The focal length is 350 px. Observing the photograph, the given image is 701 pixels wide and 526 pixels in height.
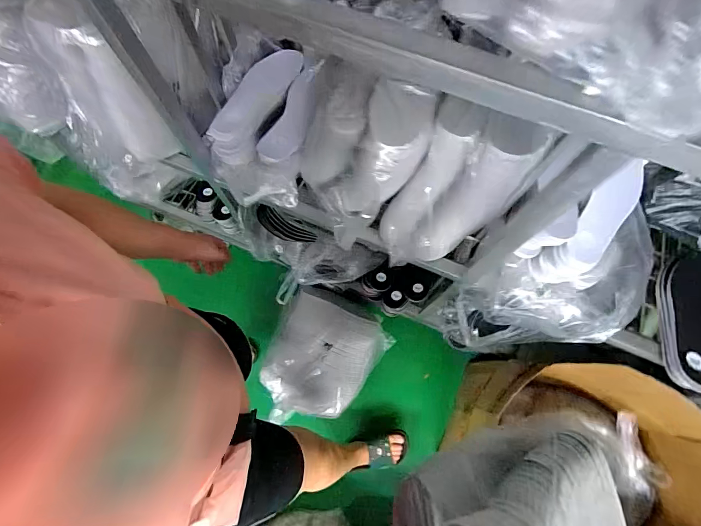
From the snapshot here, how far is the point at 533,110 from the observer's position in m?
0.270

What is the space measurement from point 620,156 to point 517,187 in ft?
0.595

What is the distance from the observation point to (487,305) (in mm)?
591

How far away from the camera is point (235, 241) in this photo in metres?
1.040

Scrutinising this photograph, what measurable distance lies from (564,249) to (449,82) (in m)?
0.337

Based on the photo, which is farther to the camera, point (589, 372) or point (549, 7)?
point (589, 372)

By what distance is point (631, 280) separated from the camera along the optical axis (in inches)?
22.03

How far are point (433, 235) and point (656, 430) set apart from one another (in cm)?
80.4

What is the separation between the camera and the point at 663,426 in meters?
0.830

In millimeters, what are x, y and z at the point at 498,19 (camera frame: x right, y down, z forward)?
(111, -182, 264)

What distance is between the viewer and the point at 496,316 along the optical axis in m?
0.586

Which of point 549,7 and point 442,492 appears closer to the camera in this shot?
point 549,7

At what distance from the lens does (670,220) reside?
2.105ft

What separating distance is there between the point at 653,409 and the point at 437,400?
527mm

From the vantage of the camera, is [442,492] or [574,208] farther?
[574,208]

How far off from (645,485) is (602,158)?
972 millimetres

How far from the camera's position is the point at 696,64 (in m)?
0.177

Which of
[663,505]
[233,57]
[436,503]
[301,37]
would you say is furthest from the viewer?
[663,505]

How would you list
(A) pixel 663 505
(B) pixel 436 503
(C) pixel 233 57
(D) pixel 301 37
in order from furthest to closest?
(A) pixel 663 505, (C) pixel 233 57, (B) pixel 436 503, (D) pixel 301 37

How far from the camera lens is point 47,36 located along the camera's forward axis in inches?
18.65

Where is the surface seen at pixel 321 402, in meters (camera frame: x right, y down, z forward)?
(-0.075, 0.354, 0.897)

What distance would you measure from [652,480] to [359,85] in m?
1.097

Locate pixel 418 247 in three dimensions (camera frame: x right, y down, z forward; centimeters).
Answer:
(11.8, -2.7, 61.3)
